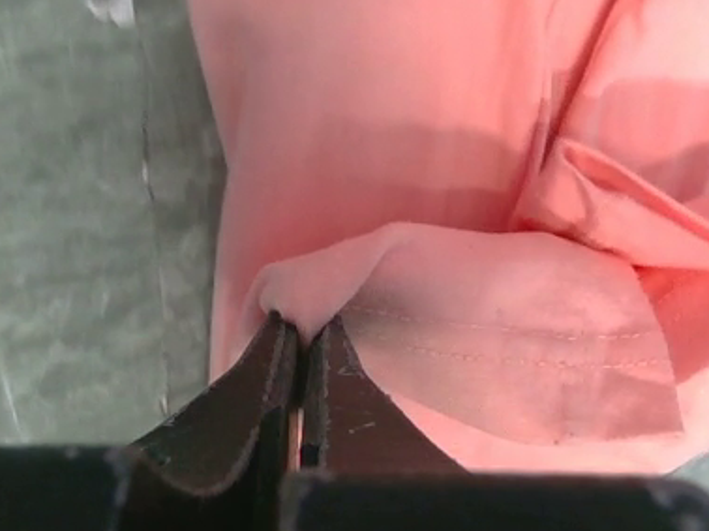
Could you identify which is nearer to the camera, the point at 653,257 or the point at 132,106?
the point at 132,106

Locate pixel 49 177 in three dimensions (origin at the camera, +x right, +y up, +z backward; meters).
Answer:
(-0.064, 0.018, -0.151)

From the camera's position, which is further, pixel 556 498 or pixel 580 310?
pixel 580 310

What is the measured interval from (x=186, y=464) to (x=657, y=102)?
0.623ft

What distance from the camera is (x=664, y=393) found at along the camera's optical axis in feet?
0.574

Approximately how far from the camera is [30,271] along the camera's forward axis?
159 mm

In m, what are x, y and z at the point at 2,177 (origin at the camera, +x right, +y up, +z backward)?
(-0.071, 0.018, -0.147)

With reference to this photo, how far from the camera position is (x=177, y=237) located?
17.2 centimetres

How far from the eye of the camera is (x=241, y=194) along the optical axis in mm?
171

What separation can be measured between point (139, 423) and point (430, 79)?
0.380 ft

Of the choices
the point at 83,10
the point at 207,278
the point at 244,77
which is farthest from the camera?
the point at 207,278

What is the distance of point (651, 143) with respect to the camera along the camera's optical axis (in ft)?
0.731

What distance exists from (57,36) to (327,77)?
0.058m

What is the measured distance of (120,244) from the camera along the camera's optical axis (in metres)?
0.166

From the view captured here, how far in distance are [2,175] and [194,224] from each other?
0.043m

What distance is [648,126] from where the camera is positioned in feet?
0.717

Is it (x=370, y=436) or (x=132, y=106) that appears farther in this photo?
(x=132, y=106)

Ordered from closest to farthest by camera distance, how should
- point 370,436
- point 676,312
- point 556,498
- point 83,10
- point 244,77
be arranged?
point 556,498 → point 370,436 → point 83,10 → point 244,77 → point 676,312

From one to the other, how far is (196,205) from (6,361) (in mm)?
56

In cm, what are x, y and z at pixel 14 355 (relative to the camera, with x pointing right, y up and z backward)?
(-7.8, -2.1, -16.7)

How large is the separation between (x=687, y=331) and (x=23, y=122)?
17.5 centimetres

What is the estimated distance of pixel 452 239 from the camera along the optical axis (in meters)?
0.164

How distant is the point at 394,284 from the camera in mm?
155
